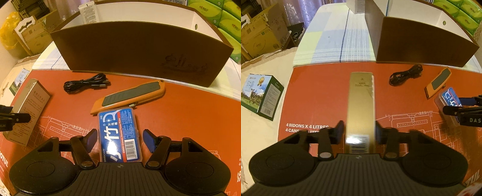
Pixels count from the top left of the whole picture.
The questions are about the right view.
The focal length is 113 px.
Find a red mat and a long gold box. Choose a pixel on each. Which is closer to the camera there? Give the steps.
Red mat: pixel (319, 93), depth ~ 22.0 cm
Long gold box: pixel (361, 102), depth ~ 14.9 cm
Comparison: 14.9 < 22.0
Closer to the camera: long gold box
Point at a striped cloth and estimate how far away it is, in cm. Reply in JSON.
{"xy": [337, 40], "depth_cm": 28.7}
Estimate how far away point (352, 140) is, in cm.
12.3
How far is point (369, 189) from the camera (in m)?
0.04
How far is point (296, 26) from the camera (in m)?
1.09
